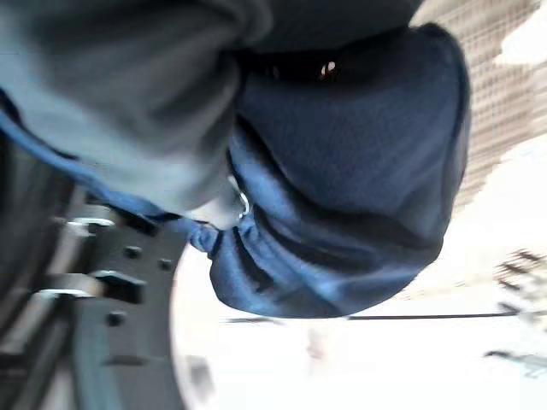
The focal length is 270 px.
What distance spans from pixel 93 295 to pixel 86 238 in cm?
2.7

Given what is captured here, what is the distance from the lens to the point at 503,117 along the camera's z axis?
0.272m

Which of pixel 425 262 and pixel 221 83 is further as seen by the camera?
pixel 425 262

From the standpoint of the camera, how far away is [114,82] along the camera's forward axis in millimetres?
52

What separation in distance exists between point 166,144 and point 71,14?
1.12 inches

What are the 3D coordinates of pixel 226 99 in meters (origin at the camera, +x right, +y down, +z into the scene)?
(-0.009, -0.030, 0.069)

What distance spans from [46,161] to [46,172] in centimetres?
1.4

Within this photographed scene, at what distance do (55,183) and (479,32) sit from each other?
1.200 feet

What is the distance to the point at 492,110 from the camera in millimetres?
274

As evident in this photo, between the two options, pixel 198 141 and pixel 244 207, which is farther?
pixel 244 207

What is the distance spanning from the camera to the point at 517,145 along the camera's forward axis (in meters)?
0.275

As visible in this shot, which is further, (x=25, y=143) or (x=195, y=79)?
(x=25, y=143)

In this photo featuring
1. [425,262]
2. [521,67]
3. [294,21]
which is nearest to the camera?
[294,21]

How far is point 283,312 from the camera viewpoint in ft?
0.404

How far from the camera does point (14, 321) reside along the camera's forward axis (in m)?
0.089

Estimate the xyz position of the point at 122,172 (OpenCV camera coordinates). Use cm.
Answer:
(-3.9, -1.3, 7.6)

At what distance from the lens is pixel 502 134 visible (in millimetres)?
277

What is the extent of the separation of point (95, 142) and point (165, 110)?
0.018 m

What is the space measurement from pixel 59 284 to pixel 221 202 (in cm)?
6.4

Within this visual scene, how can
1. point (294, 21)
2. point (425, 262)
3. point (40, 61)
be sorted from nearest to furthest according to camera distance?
point (40, 61)
point (294, 21)
point (425, 262)

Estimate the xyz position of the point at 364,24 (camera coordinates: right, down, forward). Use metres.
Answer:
(0.027, -0.051, 0.071)

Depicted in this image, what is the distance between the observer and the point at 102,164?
0.073 metres

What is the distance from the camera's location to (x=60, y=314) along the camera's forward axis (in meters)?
0.093
